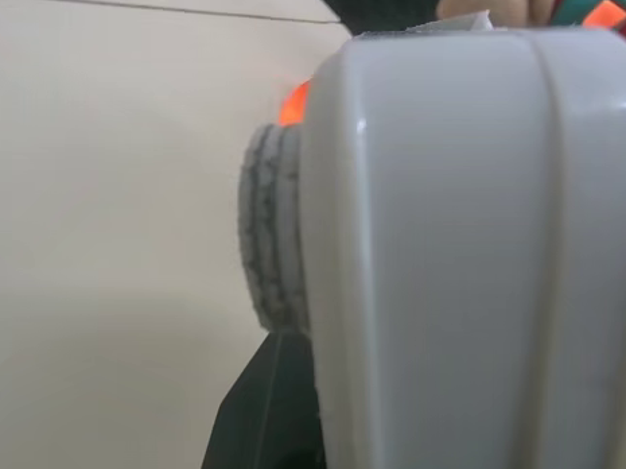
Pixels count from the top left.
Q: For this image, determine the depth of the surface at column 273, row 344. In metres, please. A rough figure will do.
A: approx. 0.07 m
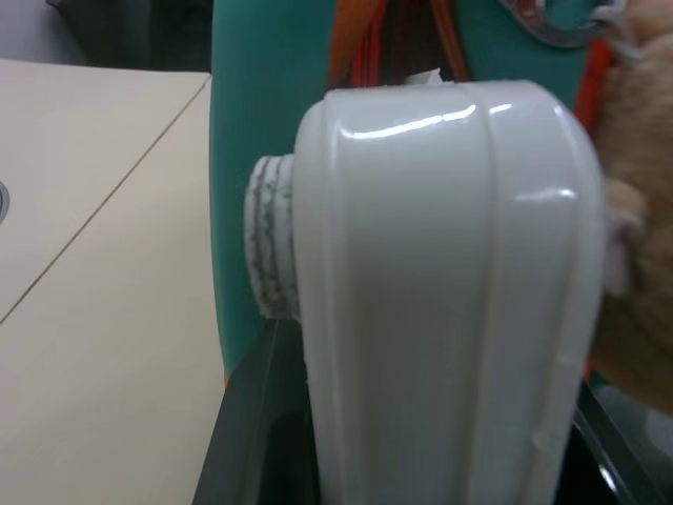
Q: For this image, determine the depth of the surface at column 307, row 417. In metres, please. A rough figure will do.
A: approx. 0.06 m
